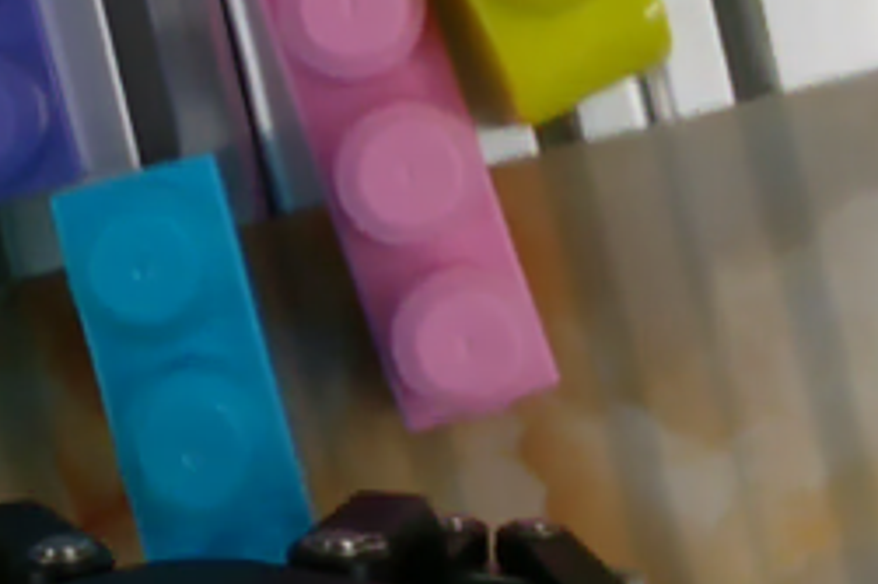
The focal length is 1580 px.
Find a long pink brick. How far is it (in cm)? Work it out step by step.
Position in the image: (425, 239)
Opposite edges: (302, 120), (448, 70)
Size in pixels = sqrt((448 - 302)^2 + (120 - 70)^2) = 154 px
Actual size: about 2.9 cm
Distance = focal length * actual size / size in pixels = 1580 * 2.9 / 154 = 29.8 cm
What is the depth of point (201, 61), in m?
0.325
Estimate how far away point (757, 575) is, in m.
0.319
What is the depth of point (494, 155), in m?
0.322
